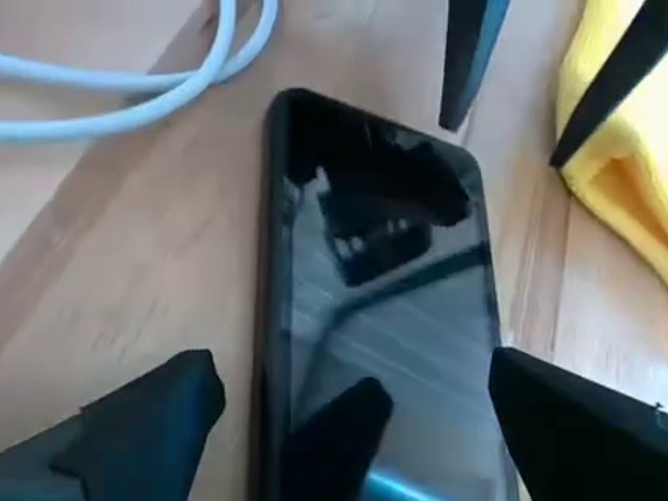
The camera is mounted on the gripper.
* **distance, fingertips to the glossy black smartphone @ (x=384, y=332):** 18 millimeters
